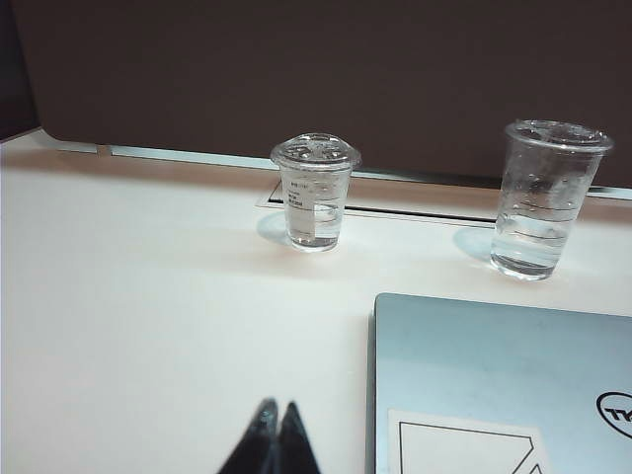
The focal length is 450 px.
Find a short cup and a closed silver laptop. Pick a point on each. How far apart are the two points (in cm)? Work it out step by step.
Short cup: at (314, 193), depth ~ 46.1 cm
Closed silver laptop: at (503, 384), depth ~ 30.5 cm
Offset in the image plane ~ 19.6 cm
Depth offset = 46.1 - 30.5 = 15.6 cm
Distance = sqrt(offset in the image plane**2 + depth offset**2) = sqrt(19.6**2 + 15.6**2) = 25.1 cm
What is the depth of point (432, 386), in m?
0.30
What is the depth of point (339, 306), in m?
0.41
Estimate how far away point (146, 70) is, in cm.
69.0
